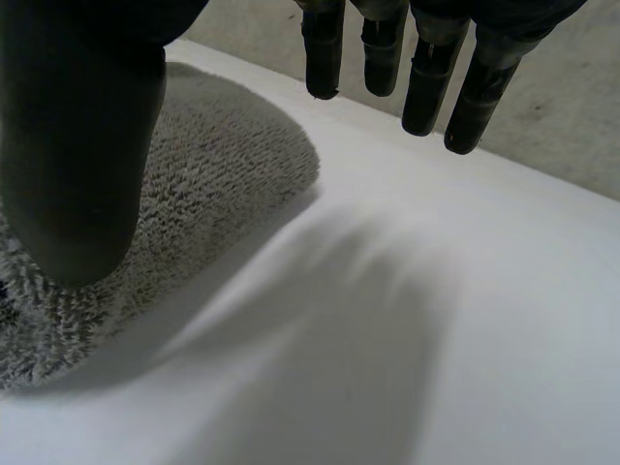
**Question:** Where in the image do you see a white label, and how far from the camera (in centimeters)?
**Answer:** I don't see a white label.

**Question:** Range to the spot at 356,241?
**Answer:** 33.4 cm

**Question:** The white table at 436,339: less than 50 cm from camera? True or false?
**Answer:** True

